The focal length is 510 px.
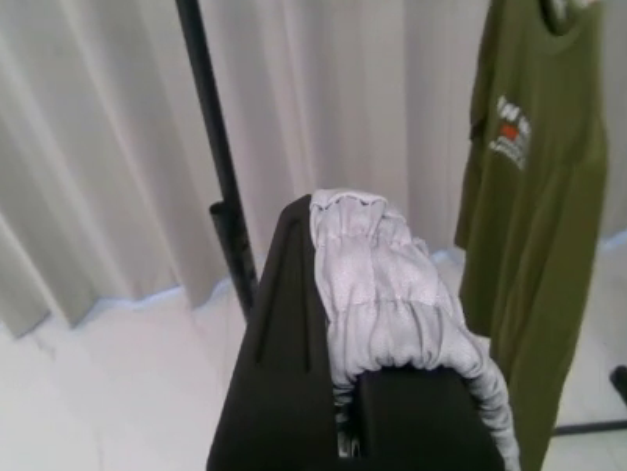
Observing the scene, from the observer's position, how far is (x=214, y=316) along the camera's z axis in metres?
1.457

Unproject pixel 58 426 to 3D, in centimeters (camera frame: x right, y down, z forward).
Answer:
(-63.5, 47.8, 123.2)

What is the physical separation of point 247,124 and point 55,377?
86.2 centimetres

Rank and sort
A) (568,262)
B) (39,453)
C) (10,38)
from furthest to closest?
(39,453)
(10,38)
(568,262)

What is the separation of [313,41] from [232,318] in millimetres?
775

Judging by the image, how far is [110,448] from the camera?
3.861 ft

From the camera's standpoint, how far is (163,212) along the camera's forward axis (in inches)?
51.56

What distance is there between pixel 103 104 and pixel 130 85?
0.238ft

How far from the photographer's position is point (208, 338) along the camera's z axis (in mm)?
1397

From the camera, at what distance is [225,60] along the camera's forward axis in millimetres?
1099

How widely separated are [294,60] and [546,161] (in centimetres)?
73.1

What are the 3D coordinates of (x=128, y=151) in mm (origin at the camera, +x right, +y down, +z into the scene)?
(-435, -199, 1178)

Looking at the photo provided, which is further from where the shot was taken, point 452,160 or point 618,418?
point 452,160

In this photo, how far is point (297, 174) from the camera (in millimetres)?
1312

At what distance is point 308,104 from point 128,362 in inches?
32.90

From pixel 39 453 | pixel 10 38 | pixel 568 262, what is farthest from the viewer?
pixel 39 453

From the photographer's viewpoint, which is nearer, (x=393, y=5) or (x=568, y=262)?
(x=568, y=262)

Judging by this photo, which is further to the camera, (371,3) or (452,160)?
(452,160)

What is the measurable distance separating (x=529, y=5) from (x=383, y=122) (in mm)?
751

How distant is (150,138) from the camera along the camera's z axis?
3.940ft

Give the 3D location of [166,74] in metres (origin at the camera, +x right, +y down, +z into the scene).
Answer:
(-0.331, -0.364, 1.126)

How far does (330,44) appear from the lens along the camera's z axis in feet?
3.612

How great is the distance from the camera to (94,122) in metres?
1.163
